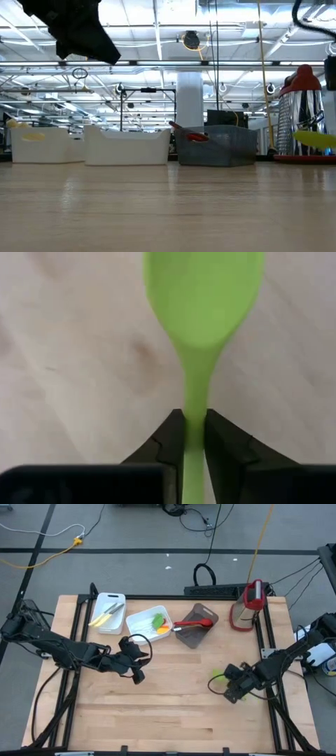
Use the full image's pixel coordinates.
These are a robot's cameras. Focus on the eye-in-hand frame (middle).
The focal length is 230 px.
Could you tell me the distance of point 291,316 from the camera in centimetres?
11.6

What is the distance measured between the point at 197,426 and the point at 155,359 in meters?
0.05

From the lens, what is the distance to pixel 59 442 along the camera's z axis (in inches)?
5.75

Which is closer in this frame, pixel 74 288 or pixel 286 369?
pixel 286 369

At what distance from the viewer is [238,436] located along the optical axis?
0.244 feet

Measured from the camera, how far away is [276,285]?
0.381 feet

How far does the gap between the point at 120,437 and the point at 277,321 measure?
0.11m

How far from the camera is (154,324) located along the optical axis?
129 millimetres

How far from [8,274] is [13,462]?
0.12m

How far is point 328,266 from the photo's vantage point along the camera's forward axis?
0.11 meters

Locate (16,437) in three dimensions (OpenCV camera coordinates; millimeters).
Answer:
(-102, 40, 152)

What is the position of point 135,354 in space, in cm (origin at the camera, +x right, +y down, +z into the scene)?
(-1.9, -1.4, 13.3)

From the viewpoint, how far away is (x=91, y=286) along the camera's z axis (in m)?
0.14

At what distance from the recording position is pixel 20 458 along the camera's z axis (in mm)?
153

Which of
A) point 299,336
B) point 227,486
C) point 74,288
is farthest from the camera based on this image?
point 74,288

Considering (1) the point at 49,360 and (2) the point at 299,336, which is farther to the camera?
(1) the point at 49,360

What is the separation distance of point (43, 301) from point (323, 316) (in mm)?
160
